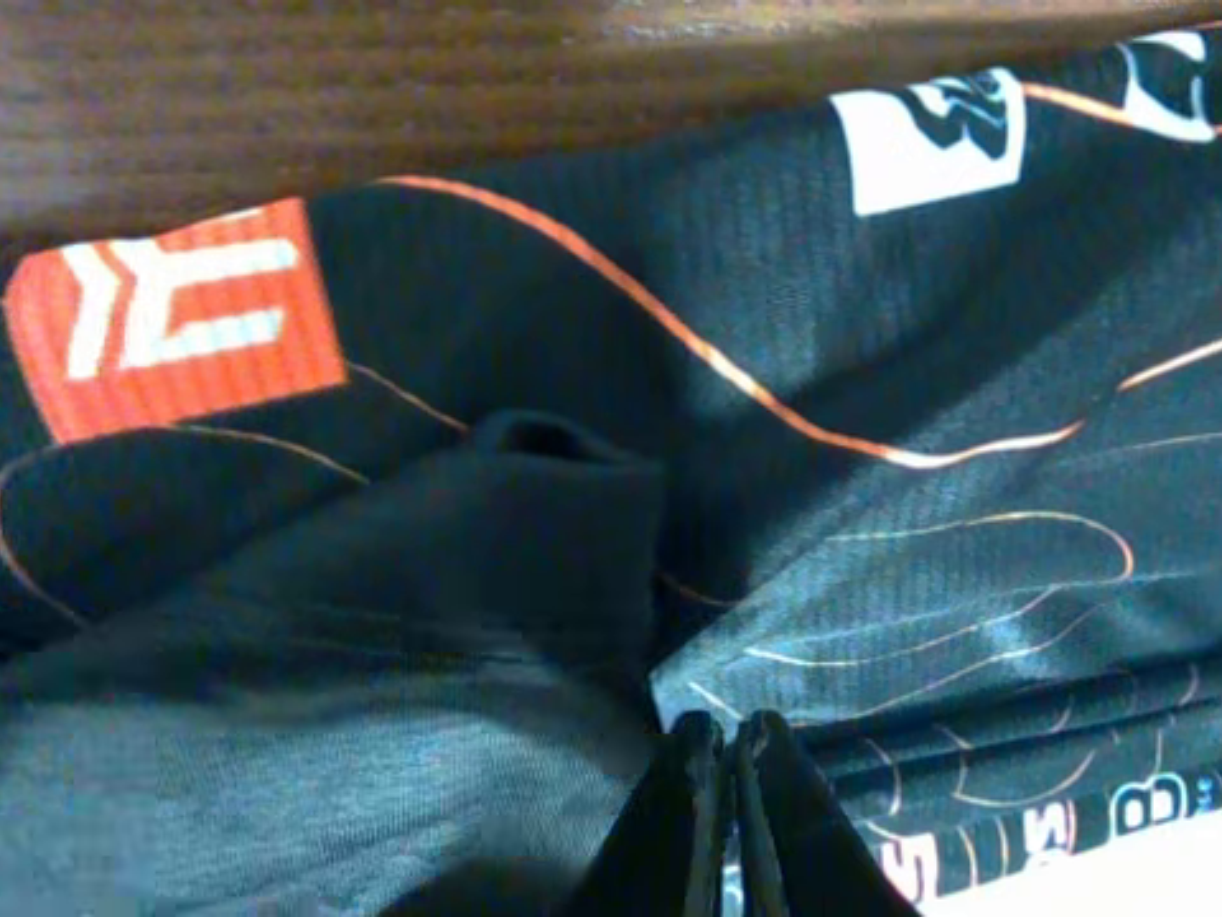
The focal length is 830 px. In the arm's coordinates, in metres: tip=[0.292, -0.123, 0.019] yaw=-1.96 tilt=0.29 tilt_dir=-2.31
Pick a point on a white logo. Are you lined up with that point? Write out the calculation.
White logo: at (930, 149)
Where the gripper would land: (692, 655)
Gap right in the image ≈ 0.025 m
Gap up in the image ≈ 0.062 m
Image right, in the arm's axes = (cos(yaw), sin(yaw)) = (cos(-1.96), sin(-1.96)) = (-0.379, -0.925)
Image up, in the arm's axes = (-sin(yaw), cos(yaw)) = (0.925, -0.379)
Move = gap right × image right + gap up × image up = 0.025 × (-0.379, -0.925) + 0.062 × (0.925, -0.379) = (0.048, -0.047) m
Goal = tip + move = (0.292, -0.123) + (0.048, -0.047) = (0.340, -0.170) m
Distance to move = √(0.048² + (-0.047)²) = 0.067 m
Lined up (within 0.02 m)? 0.067 ≥ 0.02, so no
